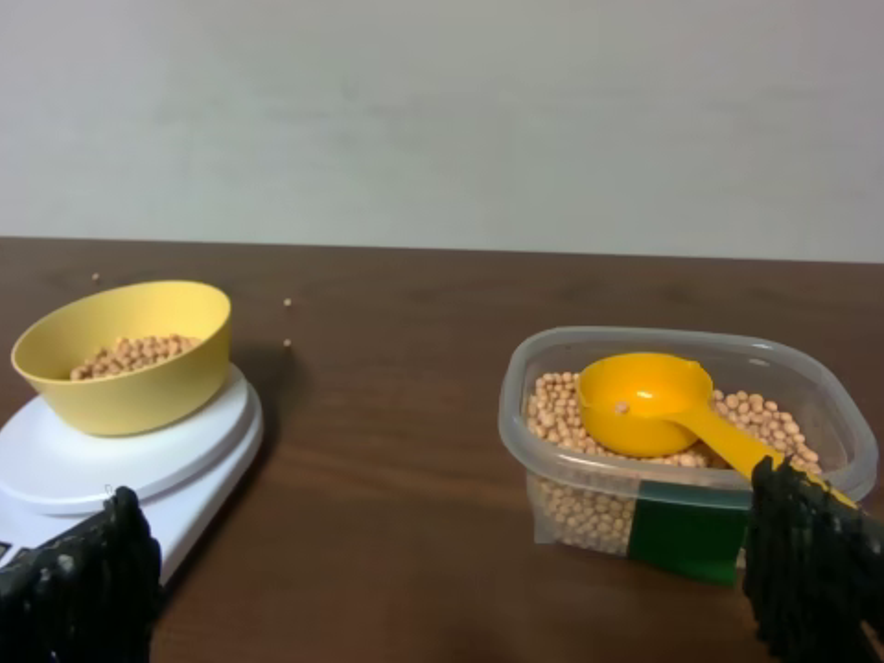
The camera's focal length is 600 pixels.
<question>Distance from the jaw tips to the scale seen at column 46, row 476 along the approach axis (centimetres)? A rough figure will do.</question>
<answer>17 cm</answer>
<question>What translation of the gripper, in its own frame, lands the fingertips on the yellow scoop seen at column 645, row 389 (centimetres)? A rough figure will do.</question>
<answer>right: 11 cm, down: 9 cm, forward: 20 cm</answer>
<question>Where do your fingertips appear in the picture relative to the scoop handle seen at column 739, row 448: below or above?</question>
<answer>below</answer>
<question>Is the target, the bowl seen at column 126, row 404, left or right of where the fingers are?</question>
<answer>left</answer>
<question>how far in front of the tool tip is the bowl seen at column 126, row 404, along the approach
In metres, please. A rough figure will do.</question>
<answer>0.19 m</answer>
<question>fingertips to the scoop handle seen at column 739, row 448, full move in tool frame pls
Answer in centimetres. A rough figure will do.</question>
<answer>right: 12 cm, down: 7 cm, forward: 13 cm</answer>
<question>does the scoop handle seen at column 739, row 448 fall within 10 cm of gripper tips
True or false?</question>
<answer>false</answer>
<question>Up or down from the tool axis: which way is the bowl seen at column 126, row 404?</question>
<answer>down</answer>
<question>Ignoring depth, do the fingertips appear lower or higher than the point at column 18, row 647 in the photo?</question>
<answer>higher</answer>
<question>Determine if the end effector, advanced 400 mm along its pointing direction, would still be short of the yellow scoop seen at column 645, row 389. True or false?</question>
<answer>false</answer>
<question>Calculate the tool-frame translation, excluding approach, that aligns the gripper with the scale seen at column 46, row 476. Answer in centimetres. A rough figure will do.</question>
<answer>left: 20 cm, down: 12 cm</answer>
